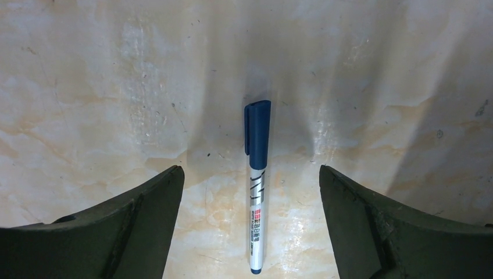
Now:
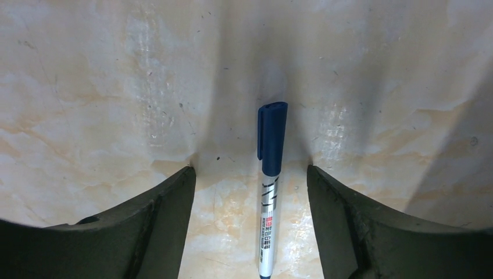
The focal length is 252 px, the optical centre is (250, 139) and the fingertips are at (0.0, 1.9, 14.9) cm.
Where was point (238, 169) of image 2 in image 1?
[227, 164]
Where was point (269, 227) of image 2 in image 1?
[257, 220]
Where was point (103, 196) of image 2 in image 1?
[98, 195]
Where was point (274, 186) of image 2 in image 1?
[261, 179]
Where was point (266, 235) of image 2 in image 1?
[255, 227]
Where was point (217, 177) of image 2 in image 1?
[208, 173]
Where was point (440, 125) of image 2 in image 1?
[409, 119]
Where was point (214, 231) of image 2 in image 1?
[206, 227]
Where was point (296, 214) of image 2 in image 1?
[283, 207]
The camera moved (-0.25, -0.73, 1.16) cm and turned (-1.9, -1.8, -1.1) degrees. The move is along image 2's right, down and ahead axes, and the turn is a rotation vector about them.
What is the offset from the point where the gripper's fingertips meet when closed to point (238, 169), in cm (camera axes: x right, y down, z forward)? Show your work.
Same point in image 1: (227, 164)
Lens distortion: small
Corrected for the turn = (227, 164) rotated by (1.9, 1.8, 1.1) degrees = (235, 155)
Disparity in y = 155 − 169 = -14 px
Pixels from centre = 155 − 139 = 16 px
Depth = (focal length × move down − pixels from centre × move ahead) / disparity = (252 × (-0.73) − 16 × 1.16) / (-14) = (-183.96 − 18.56) / (-14) = -202.52 / (-14) = 14.5 cm
Right of the camera = (x − centre x) × depth / focal length = (238 − 250) × 14.5 / 252 = -0.7 cm
Down from the camera = (y − centre y) × depth / focal length = (169 − 139) × 14.5 / 252 = 1.7 cm
Offset = (right, down, depth) − fingertips = (-0.7, 1.7, 14.5) − (0.0, 1.9, 14.9) = (-0.7, -0.2, -0.4) cm
If I closed now, would that point be between the fingertips? yes
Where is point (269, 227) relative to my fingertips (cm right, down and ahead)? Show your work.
Same point in image 1: (257, 220)
Lens distortion: small
Corrected for the turn = (257, 220) rotated by (1.9, 1.8, 1.1) degrees = (263, 211)
Disparity in y = 211 − 227 = -16 px
Pixels from centre = 211 − 139 = 72 px
Depth = (focal length × move down − pixels from centre × move ahead) / disparity = (252 × (-0.73) − 72 × 1.16) / (-16) = (-183.96 − 83.52) / (-16) = -267.48 / (-16) = 16.7 cm
Right of the camera = (x − centre x) × depth / focal length = (269 − 250) × 16.7 / 252 = 1.3 cm
Down from the camera = (y − centre y) × depth / focal length = (227 − 139) × 16.7 / 252 = 5.8 cm
Offset = (right, down, depth) − fingertips = (1.3, 5.8, 16.7) − (0.0, 1.9, 14.9) = (1.3, 3.9, 1.8) cm
If I closed now, would that point be between the fingertips? no
